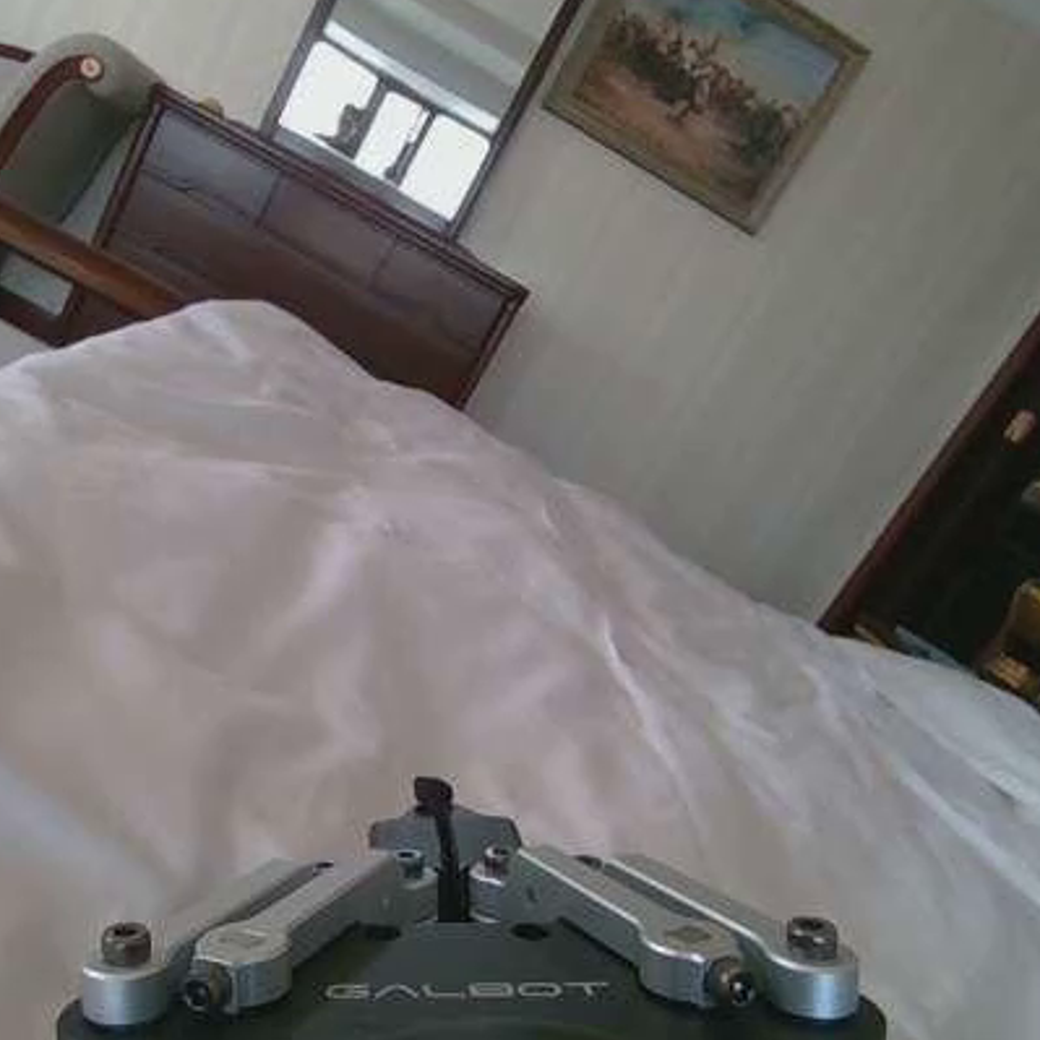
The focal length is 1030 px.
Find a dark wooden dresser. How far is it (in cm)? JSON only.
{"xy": [215, 209], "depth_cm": 282.2}
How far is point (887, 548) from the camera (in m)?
3.494
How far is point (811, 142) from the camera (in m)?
3.201
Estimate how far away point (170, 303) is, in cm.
148.2
